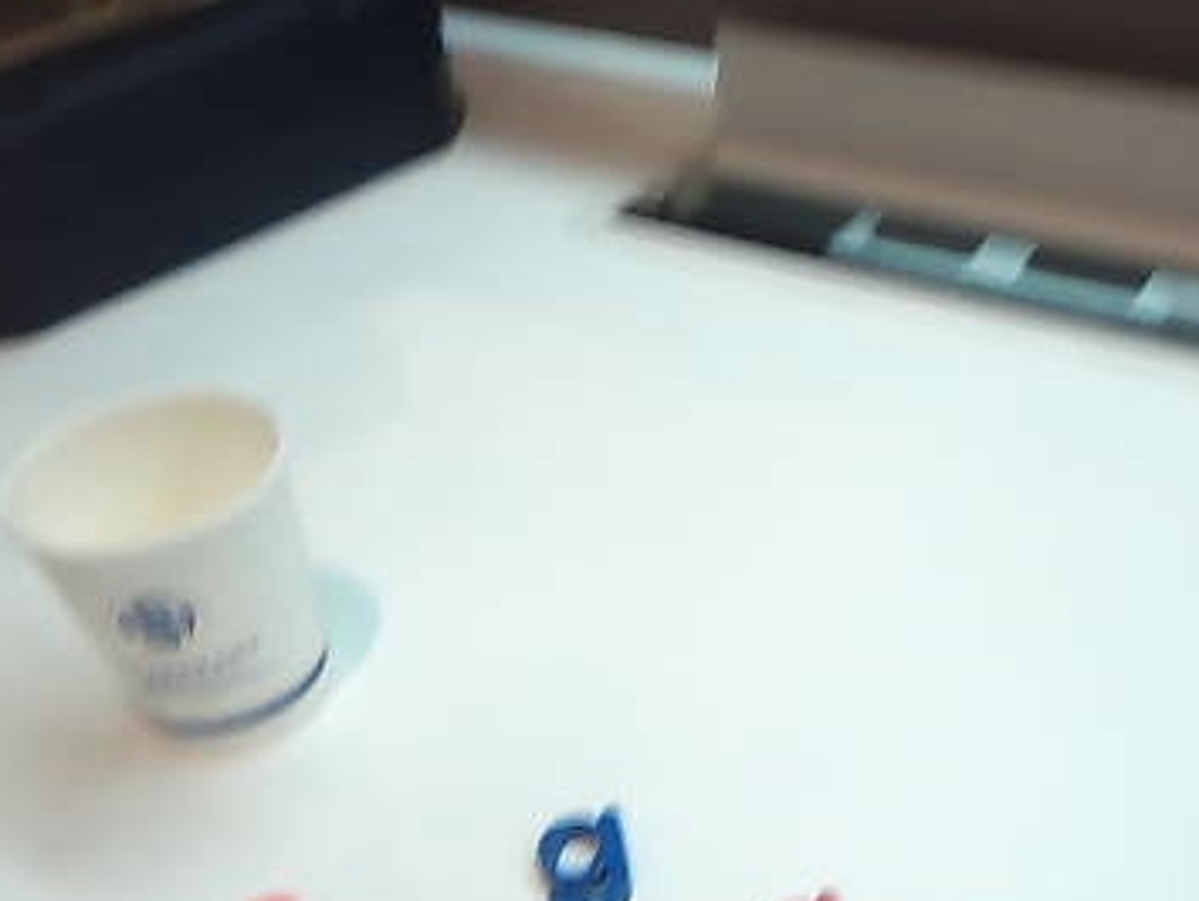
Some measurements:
If this image were displayed normally, would the blue logo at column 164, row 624 show up on the right or left half?
left
To drag the paper cup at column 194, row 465 toward the centre of the photo, which way should it be pulled, left or right?
right
